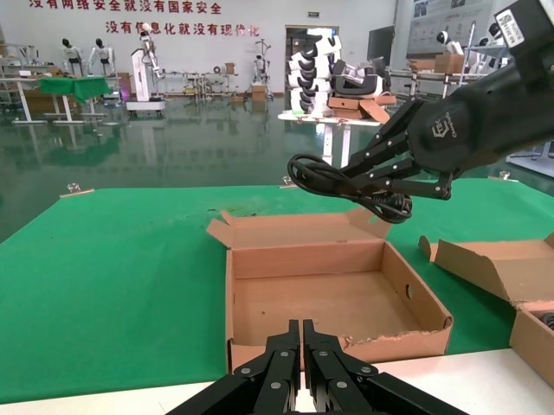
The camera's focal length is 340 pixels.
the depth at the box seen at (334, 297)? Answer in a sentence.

In this image, the depth of the box seen at (334, 297) is roughly 48 cm.

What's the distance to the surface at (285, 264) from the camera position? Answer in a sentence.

The camera sees the surface at (285, 264) at a depth of 53 cm.

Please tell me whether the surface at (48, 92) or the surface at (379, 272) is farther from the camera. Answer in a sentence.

Of the surface at (48, 92) and the surface at (379, 272), the more remote from the camera is the surface at (48, 92).

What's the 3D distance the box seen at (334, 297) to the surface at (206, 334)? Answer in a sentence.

Between the box seen at (334, 297) and the surface at (206, 334), the distance is 18 cm.

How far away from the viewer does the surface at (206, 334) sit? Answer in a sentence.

The distance between the lens and the surface at (206, 334) is 42 cm.

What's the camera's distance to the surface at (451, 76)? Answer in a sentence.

The photo places the surface at (451, 76) at a depth of 451 cm.

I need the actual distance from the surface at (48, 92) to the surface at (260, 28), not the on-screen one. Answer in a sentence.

distance from the surface at (48, 92) to the surface at (260, 28) is roughly 354 cm

